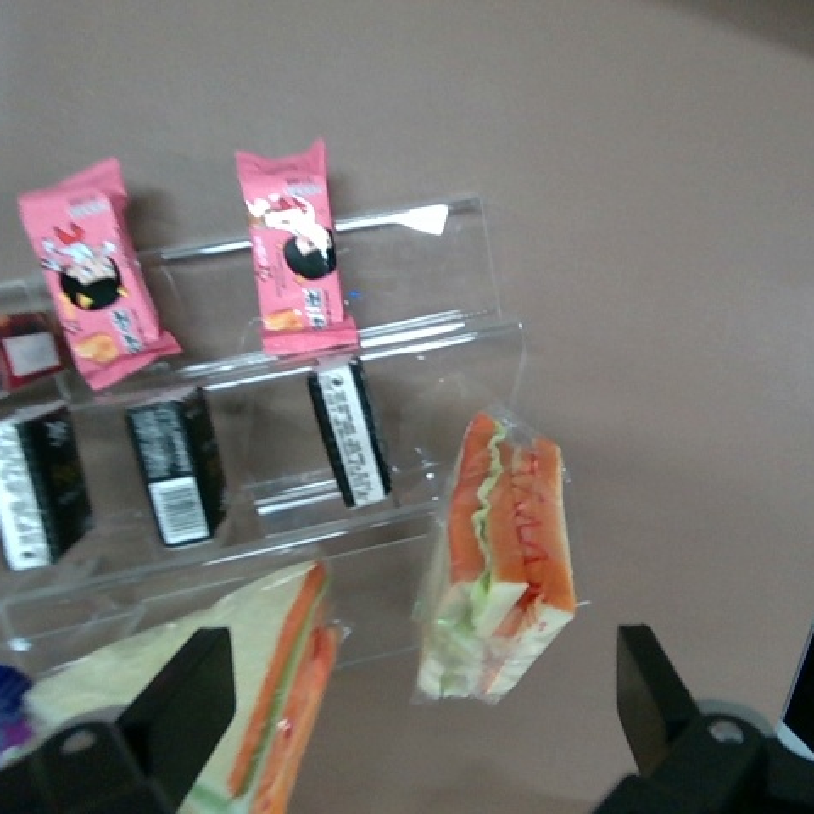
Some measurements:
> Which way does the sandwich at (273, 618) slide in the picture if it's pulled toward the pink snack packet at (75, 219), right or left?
left
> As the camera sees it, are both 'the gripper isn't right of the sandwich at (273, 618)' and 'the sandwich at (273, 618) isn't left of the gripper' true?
no
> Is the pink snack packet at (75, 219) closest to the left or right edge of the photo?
left
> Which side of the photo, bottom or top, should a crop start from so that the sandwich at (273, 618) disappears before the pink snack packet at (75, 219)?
bottom
